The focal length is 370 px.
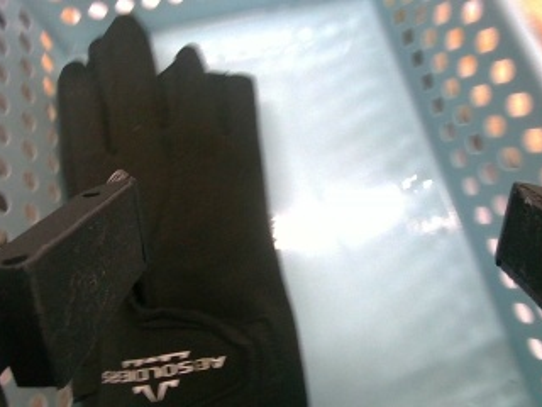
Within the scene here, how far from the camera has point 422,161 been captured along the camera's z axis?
196 mm

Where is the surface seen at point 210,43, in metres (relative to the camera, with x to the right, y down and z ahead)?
(-0.036, -0.096, 0.224)

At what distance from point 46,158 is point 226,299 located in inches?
4.53

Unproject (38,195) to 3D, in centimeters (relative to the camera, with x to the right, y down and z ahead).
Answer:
(-10.4, -0.3, 17.3)

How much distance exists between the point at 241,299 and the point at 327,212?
0.067m

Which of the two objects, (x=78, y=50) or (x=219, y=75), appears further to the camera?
(x=78, y=50)

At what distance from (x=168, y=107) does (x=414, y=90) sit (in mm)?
132

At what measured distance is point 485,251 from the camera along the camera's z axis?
0.170 m

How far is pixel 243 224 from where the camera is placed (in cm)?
16.0

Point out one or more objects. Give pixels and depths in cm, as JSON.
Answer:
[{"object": "basket", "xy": [464, 109], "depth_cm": 16.2}, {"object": "black glove", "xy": [193, 221], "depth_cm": 15.9}]

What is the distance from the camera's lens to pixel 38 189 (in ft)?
0.570

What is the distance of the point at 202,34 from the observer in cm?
22.6

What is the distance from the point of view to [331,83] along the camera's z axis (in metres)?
0.212

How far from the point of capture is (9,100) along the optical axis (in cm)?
17.1

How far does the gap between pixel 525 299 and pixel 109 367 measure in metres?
0.171

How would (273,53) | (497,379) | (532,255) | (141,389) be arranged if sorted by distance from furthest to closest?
(273,53)
(497,379)
(141,389)
(532,255)

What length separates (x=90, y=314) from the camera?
0.070m

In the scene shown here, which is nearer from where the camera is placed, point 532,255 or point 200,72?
point 532,255
